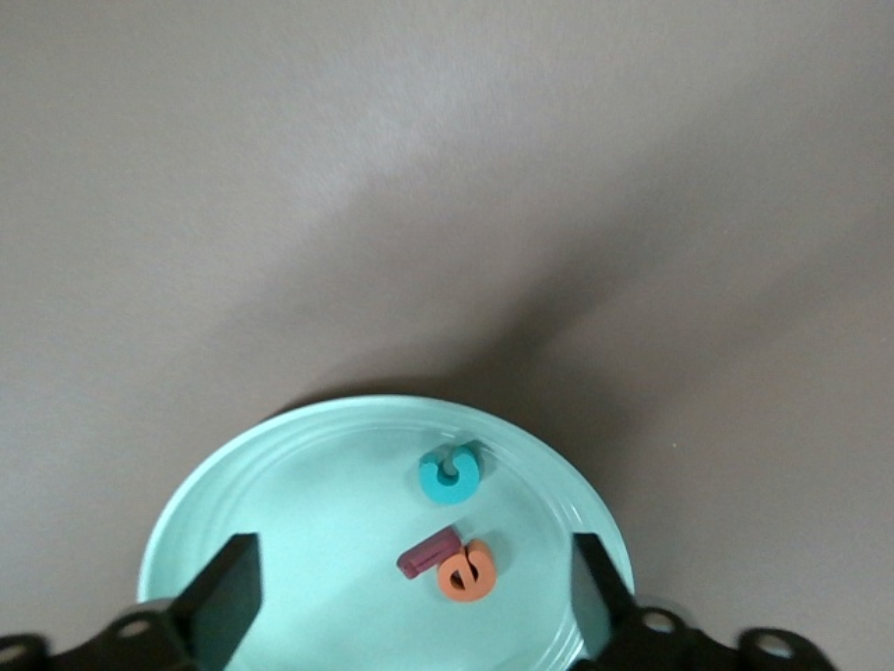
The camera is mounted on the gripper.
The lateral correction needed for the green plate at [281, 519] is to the left.
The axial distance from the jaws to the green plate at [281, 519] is 2.2 inches.
